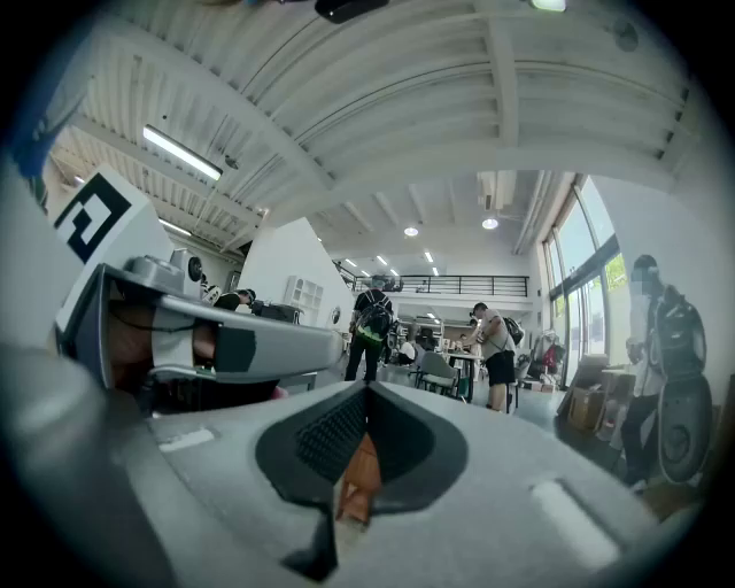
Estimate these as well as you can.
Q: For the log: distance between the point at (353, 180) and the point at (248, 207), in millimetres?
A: approx. 2182 mm
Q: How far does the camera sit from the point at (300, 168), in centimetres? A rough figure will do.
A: approx. 159 cm
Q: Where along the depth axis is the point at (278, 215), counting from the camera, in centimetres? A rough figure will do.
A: approx. 247 cm
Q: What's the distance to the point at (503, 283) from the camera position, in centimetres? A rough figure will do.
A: approx. 568 cm
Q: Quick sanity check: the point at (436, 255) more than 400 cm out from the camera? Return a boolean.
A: true
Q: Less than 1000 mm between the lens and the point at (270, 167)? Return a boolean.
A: false
